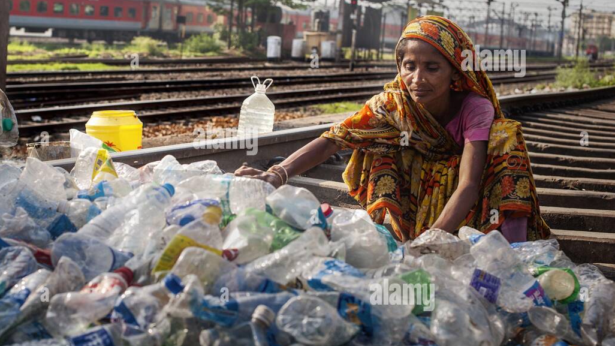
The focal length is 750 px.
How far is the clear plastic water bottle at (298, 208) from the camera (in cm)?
284.0
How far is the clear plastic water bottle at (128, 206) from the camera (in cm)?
291.0
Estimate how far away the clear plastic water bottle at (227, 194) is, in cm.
306.6
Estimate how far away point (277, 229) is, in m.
2.758
